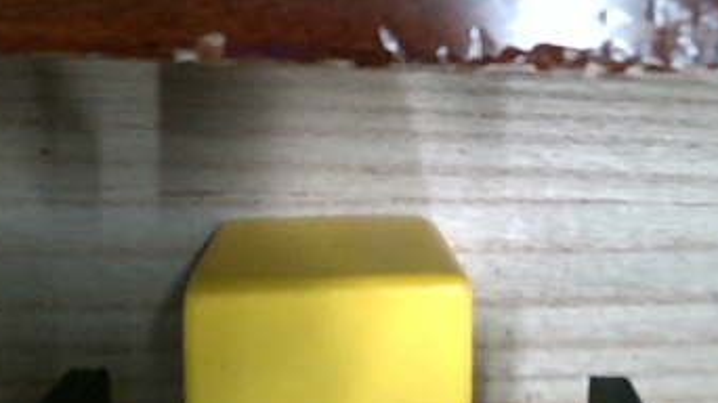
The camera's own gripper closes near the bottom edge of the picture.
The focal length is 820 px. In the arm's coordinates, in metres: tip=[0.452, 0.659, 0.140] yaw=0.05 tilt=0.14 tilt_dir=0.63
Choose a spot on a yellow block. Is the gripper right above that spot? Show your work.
Yellow block: pixel (328, 380)
Going straight down, the gripper lands at: (357, 395)
Offset right in the image ≈ -0.005 m
Offset up in the image ≈ 0.012 m
Image right, in the arm's axes = (cos(yaw), sin(yaw)) = (cos(0.05), sin(0.05)) = (0.999, 0.050)
Image up, in the arm's axes = (-sin(yaw), cos(yaw)) = (-0.050, 0.999)
Move = offset right × image right + offset up × image up = -0.005 × (0.999, 0.050) + 0.012 × (-0.050, 0.999) = (-0.006, 0.012) m
New position = tip + move = (0.452, 0.659) + (-0.006, 0.012) = (0.446, 0.671) m
Distance to move = √((-0.006)² + 0.012²) = 0.013 m
Lined up (within 0.02 m)? 0.013 < 0.02, so yes
